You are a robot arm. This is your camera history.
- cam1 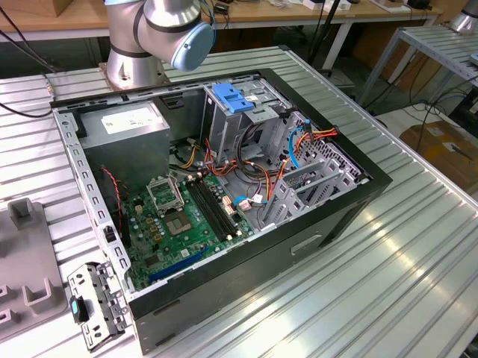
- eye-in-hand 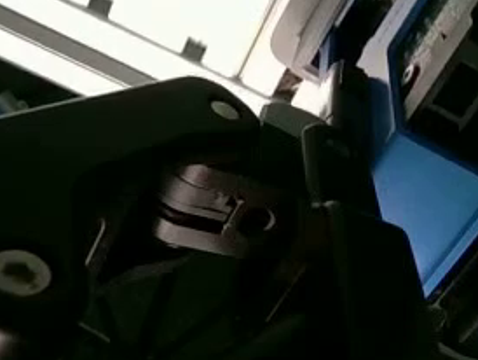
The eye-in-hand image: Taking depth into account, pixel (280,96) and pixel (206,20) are 4.3 cm apart.
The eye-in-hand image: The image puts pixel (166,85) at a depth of 11.3 cm.
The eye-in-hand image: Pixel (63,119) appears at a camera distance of 9.6 cm.
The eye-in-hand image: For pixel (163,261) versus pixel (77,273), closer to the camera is pixel (77,273).
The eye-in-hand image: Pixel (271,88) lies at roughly 28.6 cm from the camera.
